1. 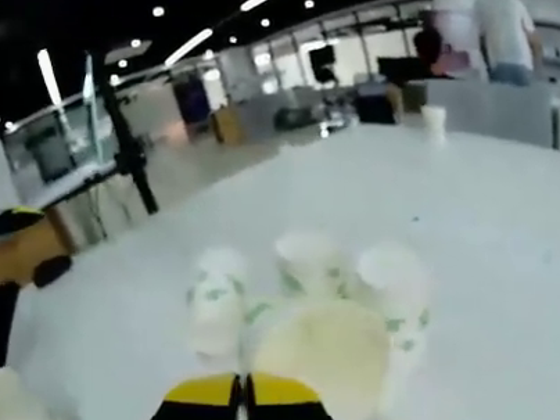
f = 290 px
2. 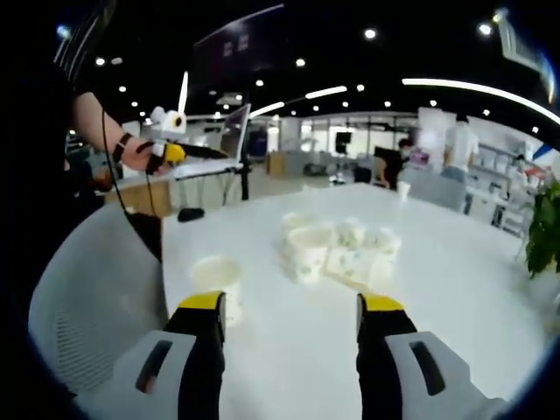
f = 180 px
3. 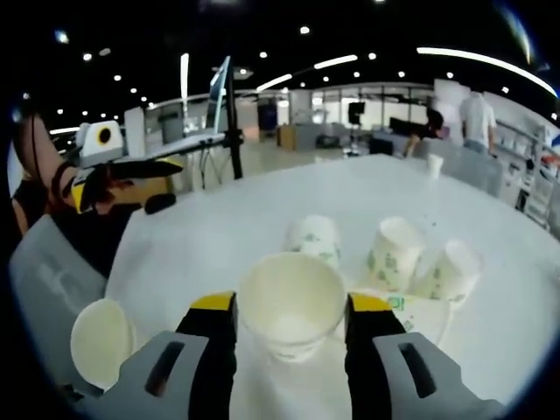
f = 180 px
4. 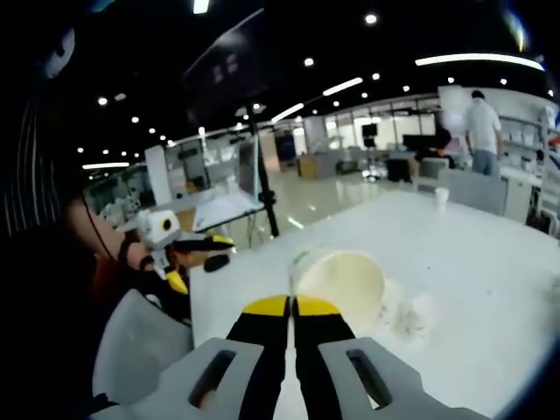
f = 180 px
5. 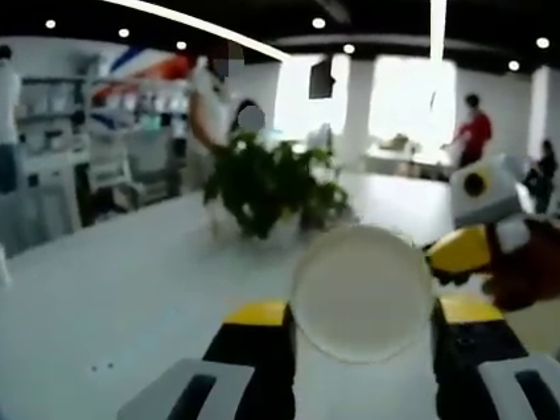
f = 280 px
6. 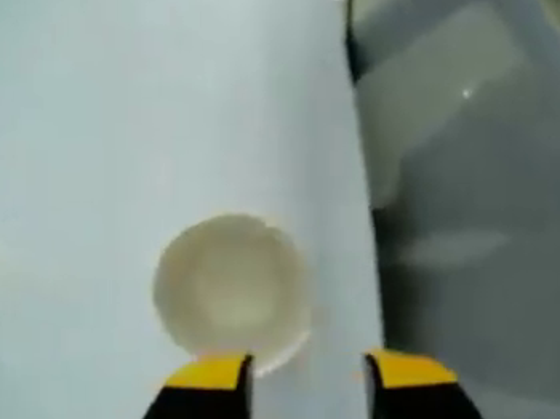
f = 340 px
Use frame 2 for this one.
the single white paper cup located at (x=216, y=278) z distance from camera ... 22.2 centimetres
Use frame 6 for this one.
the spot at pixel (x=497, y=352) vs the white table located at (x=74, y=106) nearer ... the spot at pixel (x=497, y=352)
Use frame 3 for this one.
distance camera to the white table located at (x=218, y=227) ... 32.8 centimetres
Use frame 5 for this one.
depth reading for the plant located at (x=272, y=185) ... 66.4 centimetres
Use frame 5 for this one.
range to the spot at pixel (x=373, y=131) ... 485.3 centimetres
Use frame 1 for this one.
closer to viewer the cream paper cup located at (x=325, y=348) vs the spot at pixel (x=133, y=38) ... the cream paper cup located at (x=325, y=348)
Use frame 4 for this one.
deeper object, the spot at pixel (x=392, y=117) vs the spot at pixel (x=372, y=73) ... the spot at pixel (x=392, y=117)
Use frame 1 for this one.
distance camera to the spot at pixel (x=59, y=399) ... 19.0 centimetres
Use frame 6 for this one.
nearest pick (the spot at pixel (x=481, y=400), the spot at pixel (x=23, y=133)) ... the spot at pixel (x=481, y=400)
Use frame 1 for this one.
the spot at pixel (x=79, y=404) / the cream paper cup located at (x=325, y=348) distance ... 25.5 centimetres
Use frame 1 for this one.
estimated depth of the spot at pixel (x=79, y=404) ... 18.7 centimetres
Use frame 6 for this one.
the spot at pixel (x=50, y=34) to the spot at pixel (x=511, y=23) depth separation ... 8.0 centimetres
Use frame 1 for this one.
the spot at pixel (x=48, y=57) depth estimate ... 310.6 centimetres
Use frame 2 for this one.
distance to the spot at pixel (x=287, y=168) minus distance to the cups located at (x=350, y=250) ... 522.3 centimetres
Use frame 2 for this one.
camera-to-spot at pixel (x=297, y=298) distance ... 27.4 centimetres
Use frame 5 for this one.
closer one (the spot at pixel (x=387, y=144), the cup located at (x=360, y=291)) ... the cup located at (x=360, y=291)
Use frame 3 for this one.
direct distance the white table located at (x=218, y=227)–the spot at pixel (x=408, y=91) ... 603.6 centimetres
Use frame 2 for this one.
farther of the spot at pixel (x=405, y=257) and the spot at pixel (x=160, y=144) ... the spot at pixel (x=405, y=257)
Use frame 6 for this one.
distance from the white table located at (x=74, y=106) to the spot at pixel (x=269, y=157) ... 18.1 centimetres
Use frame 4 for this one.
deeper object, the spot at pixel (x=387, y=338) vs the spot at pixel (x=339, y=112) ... the spot at pixel (x=339, y=112)
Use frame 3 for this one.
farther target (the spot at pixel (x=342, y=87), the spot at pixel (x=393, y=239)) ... the spot at pixel (x=342, y=87)
